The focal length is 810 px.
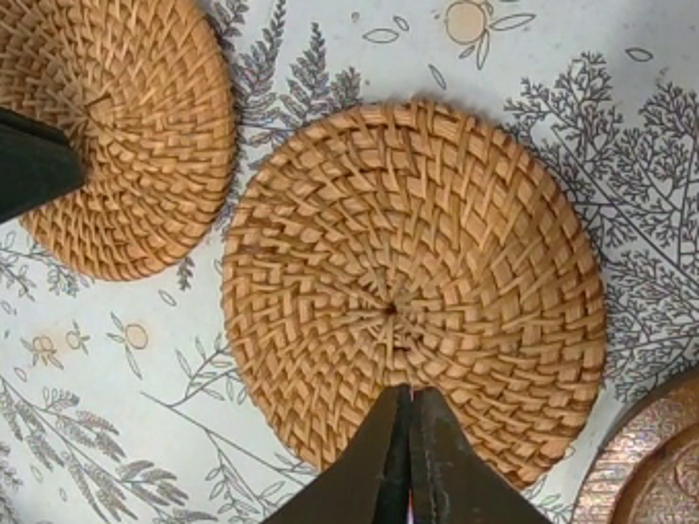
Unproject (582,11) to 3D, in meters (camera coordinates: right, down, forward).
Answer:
(0.051, -0.055, 0.174)

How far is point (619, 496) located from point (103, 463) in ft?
0.566

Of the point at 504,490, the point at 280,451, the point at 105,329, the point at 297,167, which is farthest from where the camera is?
the point at 105,329

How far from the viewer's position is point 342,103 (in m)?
0.207

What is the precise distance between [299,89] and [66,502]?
6.75 inches

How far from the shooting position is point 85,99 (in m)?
0.239

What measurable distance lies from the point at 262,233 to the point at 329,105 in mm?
38

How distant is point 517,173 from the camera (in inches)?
7.18

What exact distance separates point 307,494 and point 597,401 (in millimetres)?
114

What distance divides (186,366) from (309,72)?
3.81 inches

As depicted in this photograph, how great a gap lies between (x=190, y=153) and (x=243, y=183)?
0.016 meters

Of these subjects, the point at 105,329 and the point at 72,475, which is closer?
the point at 105,329

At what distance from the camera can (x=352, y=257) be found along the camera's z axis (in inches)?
8.13

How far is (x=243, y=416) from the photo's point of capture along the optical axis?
240mm

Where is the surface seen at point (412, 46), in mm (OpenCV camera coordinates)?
(15, -52, 195)

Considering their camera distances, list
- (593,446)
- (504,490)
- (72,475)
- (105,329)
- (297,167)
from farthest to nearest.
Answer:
(72,475) > (105,329) > (297,167) > (593,446) > (504,490)

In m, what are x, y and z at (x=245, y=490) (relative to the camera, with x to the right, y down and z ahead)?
(-0.031, 0.070, 0.245)

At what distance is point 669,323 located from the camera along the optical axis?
0.176 m

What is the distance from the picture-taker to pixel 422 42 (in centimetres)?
19.3

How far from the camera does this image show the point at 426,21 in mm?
192

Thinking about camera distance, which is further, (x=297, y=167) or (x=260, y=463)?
(x=260, y=463)

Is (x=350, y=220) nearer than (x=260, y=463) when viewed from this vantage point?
Yes

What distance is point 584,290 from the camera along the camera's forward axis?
0.179 m
